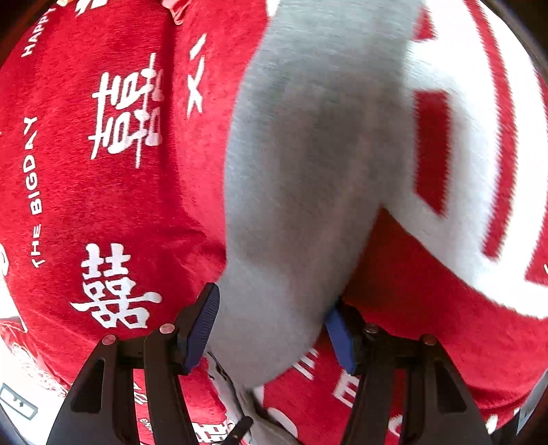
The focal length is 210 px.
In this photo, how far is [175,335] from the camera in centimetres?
6.9

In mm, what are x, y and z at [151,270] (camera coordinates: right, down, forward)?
(-213, 82, 316)

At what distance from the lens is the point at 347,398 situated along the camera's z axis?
0.364 ft

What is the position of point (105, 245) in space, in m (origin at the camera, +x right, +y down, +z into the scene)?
(-0.276, 0.035, 0.266)

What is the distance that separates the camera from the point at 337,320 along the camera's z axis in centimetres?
8.8

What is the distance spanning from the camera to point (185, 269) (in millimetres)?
347

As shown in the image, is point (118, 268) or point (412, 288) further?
point (118, 268)

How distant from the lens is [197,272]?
12.69 inches

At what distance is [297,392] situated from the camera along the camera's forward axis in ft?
0.503

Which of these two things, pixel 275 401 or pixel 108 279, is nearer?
pixel 275 401

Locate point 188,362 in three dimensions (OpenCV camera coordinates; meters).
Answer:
(-0.032, 0.052, 0.062)

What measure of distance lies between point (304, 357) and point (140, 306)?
1.074 ft

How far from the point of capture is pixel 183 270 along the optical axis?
349 millimetres

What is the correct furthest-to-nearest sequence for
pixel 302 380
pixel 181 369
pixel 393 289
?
pixel 302 380 > pixel 393 289 > pixel 181 369

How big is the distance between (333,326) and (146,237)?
317 millimetres

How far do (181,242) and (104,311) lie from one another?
225 mm

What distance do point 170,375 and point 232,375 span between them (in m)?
0.284

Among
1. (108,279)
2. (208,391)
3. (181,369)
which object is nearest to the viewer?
(181,369)

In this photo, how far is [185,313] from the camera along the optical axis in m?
0.084

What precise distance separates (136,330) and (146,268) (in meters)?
0.147

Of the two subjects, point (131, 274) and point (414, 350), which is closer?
point (414, 350)

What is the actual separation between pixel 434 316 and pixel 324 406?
0.133 m

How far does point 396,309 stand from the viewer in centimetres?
8.6
